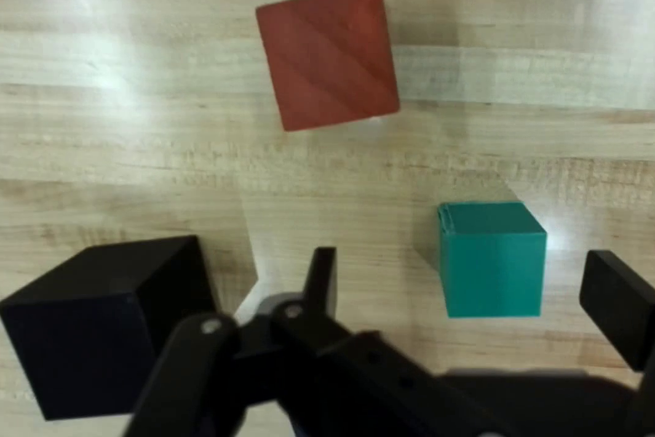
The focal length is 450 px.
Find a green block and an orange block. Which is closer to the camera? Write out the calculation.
Green block: at (494, 273), depth ≈ 19.7 cm
Orange block: at (331, 62), depth ≈ 16.9 cm
Compare the depths: 16.9 < 19.7
Closer: orange block
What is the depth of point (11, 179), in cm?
25.3
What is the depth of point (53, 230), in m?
0.26
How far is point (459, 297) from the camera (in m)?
0.20
